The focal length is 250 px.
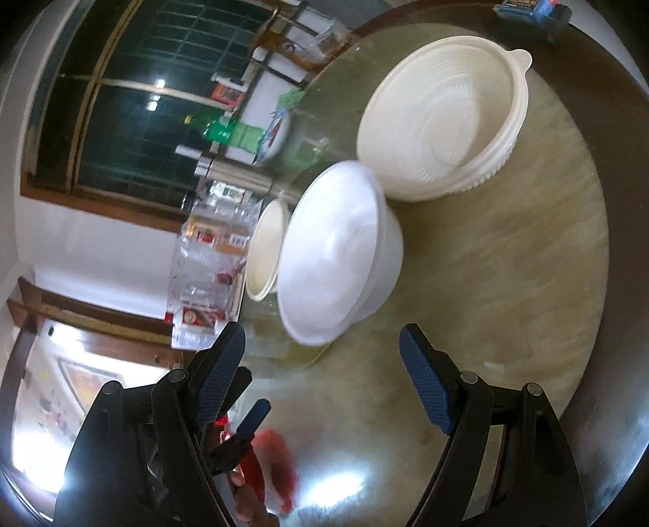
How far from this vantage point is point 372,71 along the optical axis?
0.336m

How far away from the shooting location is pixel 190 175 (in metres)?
1.555

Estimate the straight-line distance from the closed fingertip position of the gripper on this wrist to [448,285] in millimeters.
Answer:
119

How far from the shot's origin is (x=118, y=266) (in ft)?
4.887

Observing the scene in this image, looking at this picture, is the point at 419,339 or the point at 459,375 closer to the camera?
the point at 459,375

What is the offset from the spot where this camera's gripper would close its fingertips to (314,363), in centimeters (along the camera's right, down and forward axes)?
(-1.0, 9.5, 18.9)

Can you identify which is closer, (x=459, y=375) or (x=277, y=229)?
(x=459, y=375)

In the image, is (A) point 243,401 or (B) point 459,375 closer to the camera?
(B) point 459,375

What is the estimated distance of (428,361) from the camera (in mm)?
83

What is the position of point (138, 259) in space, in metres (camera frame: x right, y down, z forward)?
(-1.401, -0.041, 1.550)

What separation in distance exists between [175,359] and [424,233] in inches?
74.82

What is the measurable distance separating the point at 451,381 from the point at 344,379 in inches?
8.45

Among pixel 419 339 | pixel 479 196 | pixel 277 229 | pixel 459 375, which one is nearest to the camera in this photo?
pixel 459 375

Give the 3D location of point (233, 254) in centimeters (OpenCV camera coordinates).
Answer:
(-22.0, -2.6, 59.7)

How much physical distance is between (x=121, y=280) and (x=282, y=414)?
1.964 m

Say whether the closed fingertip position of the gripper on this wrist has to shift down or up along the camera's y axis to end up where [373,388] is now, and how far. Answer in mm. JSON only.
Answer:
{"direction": "down", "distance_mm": 88}

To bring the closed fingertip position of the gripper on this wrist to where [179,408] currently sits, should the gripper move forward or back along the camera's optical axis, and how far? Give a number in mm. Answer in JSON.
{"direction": "back", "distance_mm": 72}

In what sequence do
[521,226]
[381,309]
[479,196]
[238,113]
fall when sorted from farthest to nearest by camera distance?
[238,113] → [381,309] → [479,196] → [521,226]

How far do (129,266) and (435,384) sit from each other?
212.4 cm

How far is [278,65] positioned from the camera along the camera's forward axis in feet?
3.738

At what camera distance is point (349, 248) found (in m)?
0.256

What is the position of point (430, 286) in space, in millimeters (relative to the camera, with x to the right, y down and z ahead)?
(94, 19, 201)

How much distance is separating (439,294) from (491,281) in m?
0.049

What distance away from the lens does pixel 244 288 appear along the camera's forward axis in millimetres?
583

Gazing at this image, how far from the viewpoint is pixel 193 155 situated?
1338 millimetres

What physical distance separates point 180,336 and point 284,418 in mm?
331

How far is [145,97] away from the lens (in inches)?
43.39
